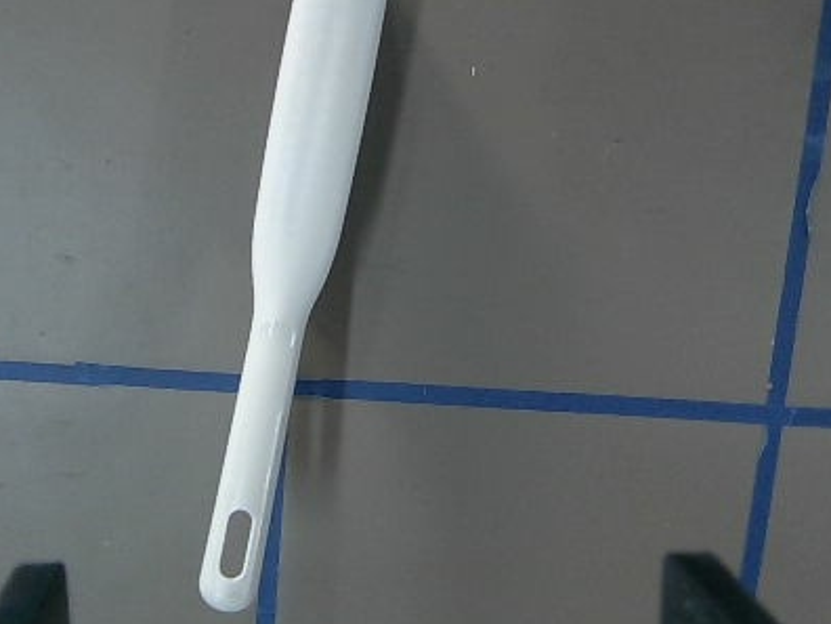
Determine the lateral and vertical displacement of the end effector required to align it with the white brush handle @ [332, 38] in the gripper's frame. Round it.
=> right: 1 cm; up: 11 cm
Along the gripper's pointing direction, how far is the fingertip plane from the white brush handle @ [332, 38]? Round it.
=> 25 cm
